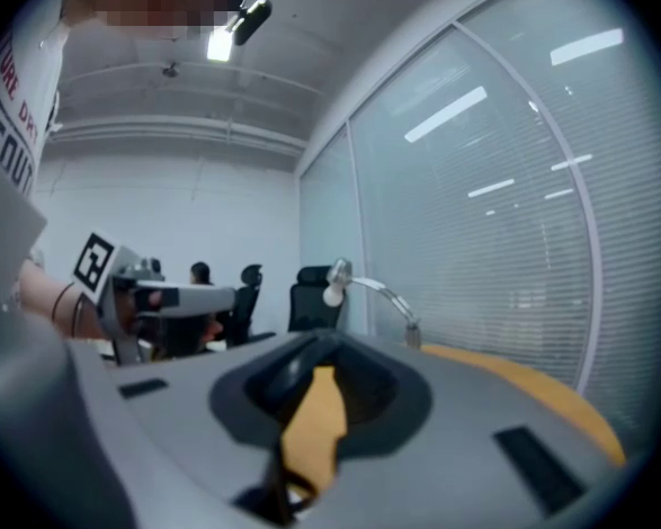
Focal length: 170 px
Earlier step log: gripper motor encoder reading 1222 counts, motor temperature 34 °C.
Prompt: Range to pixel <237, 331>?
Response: Approx. 121.8cm.

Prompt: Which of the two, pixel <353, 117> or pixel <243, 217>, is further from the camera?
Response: Pixel <243, 217>.

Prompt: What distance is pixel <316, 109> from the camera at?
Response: Approx. 167.5cm.

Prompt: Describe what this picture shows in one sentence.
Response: A fisheye view of an office-like room shows a grey device with a yellow piece in the foreground, a person with a marker-tagged device at the left, black chairs in the background and a glass partition with blinds at the right.

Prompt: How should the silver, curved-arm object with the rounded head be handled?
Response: Hold it steady by its base or arm and move it gently, avoiding pressure on the rounded head.

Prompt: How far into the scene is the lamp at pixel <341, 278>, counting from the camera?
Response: Approx. 38.2cm.

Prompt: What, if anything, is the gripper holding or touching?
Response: It can't be told for sure from this view, as no object is clearly seen held in the gripper.

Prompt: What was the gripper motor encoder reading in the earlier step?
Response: The gripper motor encoder reading was 1222 counts.

